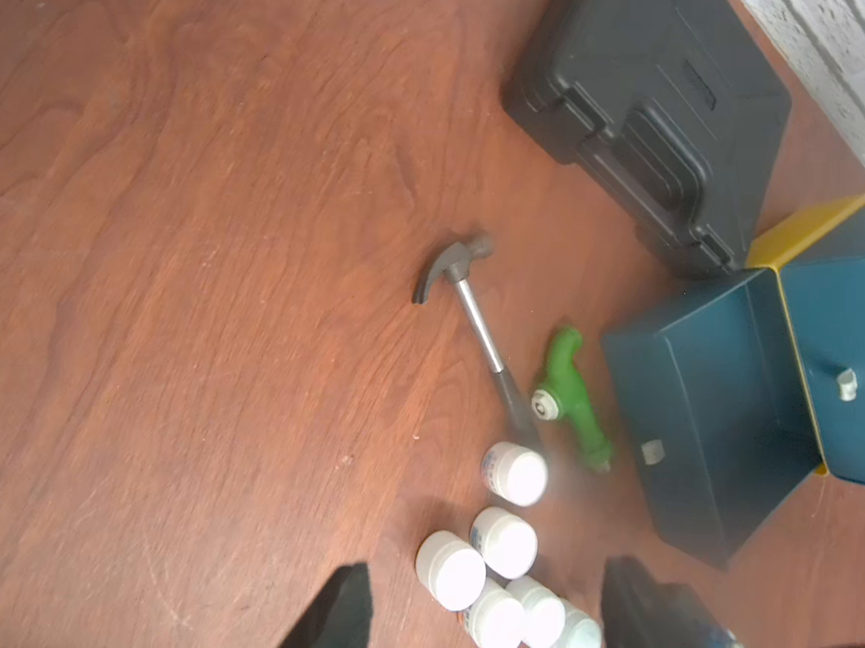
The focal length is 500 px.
Question: Which ways, and how much each, should the gripper shift so its fingertips land on the cans? Answer in a sentence.
Answer: The fingertips need to go 0.2cm to the right, 22.5cm down and 12.7cm forward.

Question: How far should the hand move laterally to line up with the green toy drill? Tell me briefly.
Answer: Should be 5.6cm to the right.

Question: Which way and how far, horizontally and vertically, to line the fingers up with the black case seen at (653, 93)? Tell me briefly.
Answer: Just 11.5cm to the right and 4.9cm up.

Question: For alignment with the hammer, would you move the gripper left or right? Tell me briefly.
Answer: Left for the hammer.

